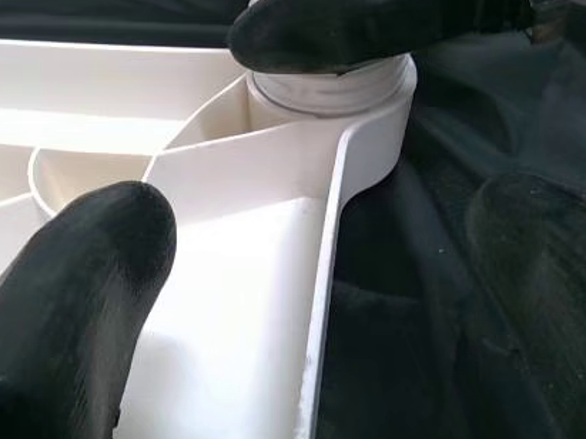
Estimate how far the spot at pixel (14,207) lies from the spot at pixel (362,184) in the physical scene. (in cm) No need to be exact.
10

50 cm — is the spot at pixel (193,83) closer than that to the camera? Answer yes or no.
yes

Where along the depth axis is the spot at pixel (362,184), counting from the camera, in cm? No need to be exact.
18

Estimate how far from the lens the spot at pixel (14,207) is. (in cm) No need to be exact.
15

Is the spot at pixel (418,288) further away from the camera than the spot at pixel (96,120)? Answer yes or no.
no

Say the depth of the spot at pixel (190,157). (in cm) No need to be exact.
16

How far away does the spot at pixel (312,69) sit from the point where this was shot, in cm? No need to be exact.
15

